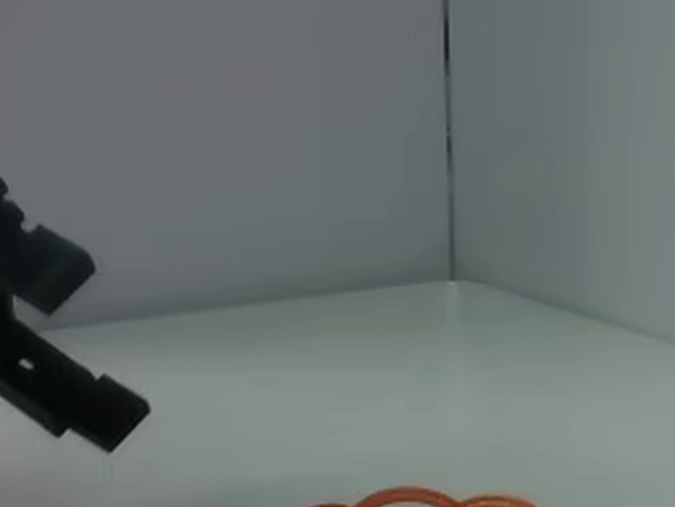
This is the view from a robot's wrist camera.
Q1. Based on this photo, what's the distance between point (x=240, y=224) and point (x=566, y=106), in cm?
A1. 21.8

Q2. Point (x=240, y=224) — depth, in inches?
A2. 39.7

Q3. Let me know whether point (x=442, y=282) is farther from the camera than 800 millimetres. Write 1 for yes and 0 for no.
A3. 1

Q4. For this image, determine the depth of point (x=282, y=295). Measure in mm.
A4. 1028

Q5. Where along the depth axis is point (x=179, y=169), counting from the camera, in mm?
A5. 985

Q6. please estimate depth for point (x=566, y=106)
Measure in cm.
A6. 94.1

